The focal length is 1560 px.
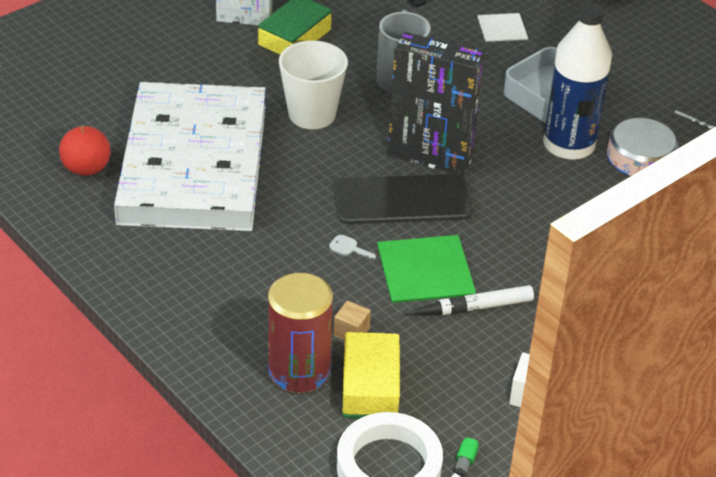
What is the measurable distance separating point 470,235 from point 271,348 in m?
0.33

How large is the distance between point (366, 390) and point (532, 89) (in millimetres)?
607

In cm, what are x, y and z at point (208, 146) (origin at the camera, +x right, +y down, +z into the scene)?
(-18.2, -11.2, 190.3)

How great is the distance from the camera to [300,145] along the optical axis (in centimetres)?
196.0

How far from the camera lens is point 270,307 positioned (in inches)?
62.84

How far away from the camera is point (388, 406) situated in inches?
63.93

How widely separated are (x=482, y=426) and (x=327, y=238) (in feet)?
1.07

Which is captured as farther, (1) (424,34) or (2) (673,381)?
(1) (424,34)

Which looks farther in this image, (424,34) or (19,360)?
(19,360)

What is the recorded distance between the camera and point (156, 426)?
242.4cm

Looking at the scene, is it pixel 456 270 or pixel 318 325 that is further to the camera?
pixel 456 270

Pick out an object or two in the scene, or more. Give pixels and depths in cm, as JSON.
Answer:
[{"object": "cube", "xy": [351, 320], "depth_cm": 170.2}, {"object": "plug", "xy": [466, 455], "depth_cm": 159.2}]

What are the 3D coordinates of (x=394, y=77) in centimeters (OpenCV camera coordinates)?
(4.3, -19.3, 186.4)

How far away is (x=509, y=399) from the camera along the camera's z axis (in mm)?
1666

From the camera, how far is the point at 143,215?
1.83 meters

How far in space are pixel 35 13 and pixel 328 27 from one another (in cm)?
40.4

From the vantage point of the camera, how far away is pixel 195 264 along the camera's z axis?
5.897 feet

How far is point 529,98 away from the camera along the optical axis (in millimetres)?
2011
